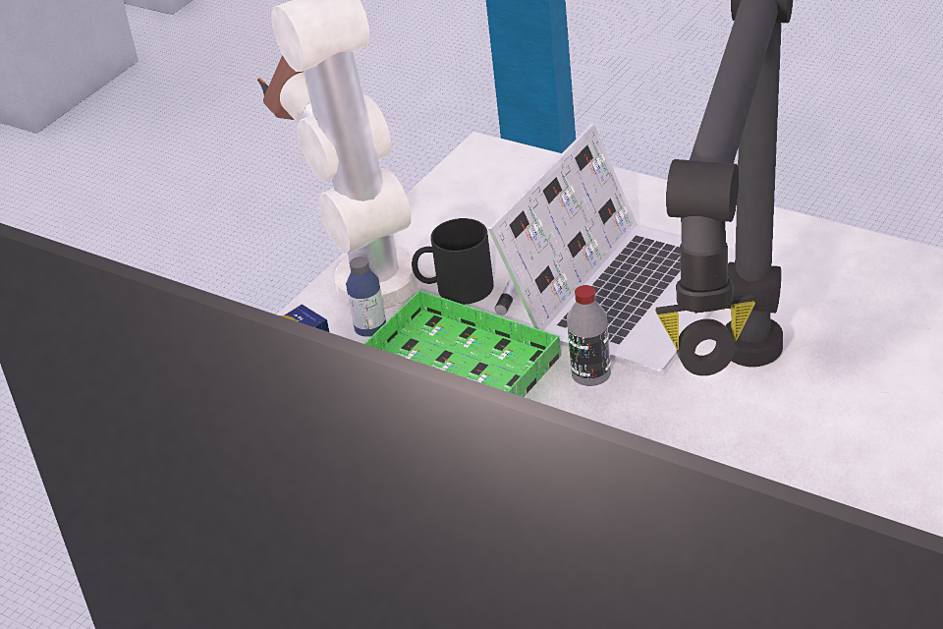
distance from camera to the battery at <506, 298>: 2.69 m
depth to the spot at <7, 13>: 4.57 m
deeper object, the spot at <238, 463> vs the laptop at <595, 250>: the laptop at <595, 250>
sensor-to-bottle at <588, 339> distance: 2.47 m
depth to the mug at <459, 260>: 2.66 m
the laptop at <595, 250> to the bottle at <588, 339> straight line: 0.30 m
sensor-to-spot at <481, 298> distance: 2.72 m
